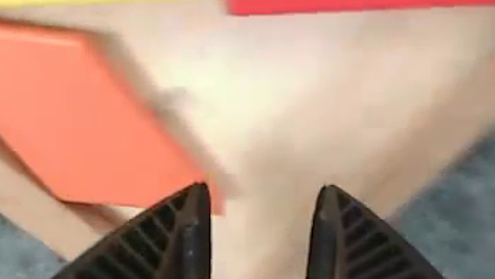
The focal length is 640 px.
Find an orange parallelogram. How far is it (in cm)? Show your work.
Location: (57, 107)
Edge pixels: (1, 140), (100, 50)
Span in pixels = √((100 - 1)² + (140 - 50)²) = 134 px
Physical span ≈ 2.9 cm
Distance from the camera = focal length × physical span / span in pixels = 640 × 2.9 / 134 = 13.9 cm
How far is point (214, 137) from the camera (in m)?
0.143
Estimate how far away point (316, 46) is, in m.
0.139
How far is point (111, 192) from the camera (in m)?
0.141
